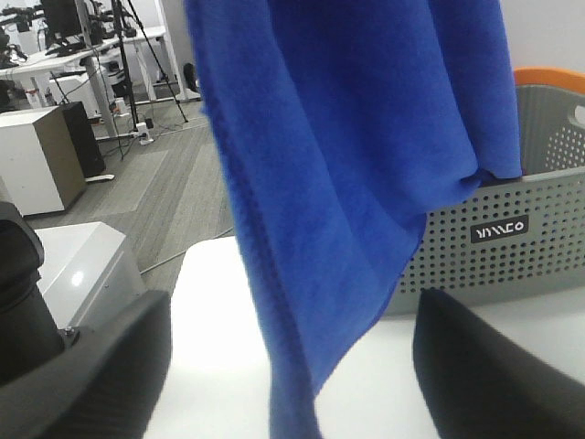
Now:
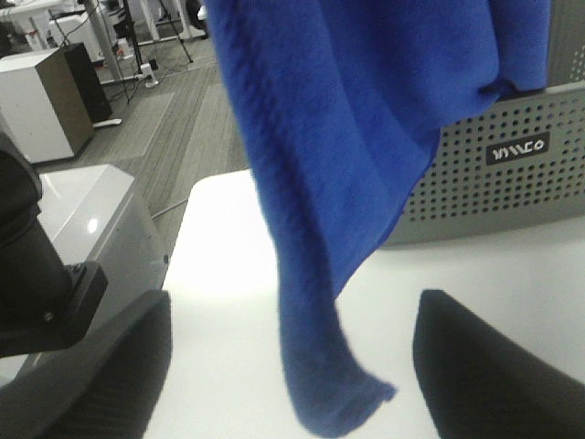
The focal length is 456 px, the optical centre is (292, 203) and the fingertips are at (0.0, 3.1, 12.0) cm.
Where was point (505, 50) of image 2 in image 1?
[482, 152]
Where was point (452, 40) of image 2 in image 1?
[433, 152]
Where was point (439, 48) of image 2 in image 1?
[422, 158]
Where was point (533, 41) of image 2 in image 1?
[507, 145]
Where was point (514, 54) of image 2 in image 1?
[490, 153]
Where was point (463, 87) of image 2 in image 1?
[447, 182]
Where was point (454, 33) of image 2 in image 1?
[435, 147]
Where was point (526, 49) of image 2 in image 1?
[501, 150]
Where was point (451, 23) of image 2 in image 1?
[432, 141]
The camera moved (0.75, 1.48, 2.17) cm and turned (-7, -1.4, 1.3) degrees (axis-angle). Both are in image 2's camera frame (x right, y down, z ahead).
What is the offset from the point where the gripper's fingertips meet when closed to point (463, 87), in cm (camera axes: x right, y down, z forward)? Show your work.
In image 1: (447, 182)
Lens distortion: small
Corrected for the turn = (447, 182) rotated by (7, 1.4, -1.3) degrees = (461, 121)
Parallax in y = 121 - 87 = 34 px
Pixels from centre = 121 - 203 = -82 px
Depth = (focal length × move down - pixels from centre × move ahead) / parallax = (456 × 1.48 - (-82) × 2.17) / 34 = (674.88 - (-177.94)) / 34 = 852.82 / 34 = 25.1 cm
Right of the camera = (x - centre x) × depth / focal length = (463 - 292) × 25.1 / 456 = 9.4 cm
Down from the camera = (y - centre y) × depth / focal length = (87 - 203) × 25.1 / 456 = -6.4 cm
From the fingertips = (right, down, depth) - fingertips = (9.4, -6.4, 25.1) - (0.0, 3.1, 12.0) = (9.4, -9.5, 13.1) cm
If I closed now, would that point be between the fingertips? no
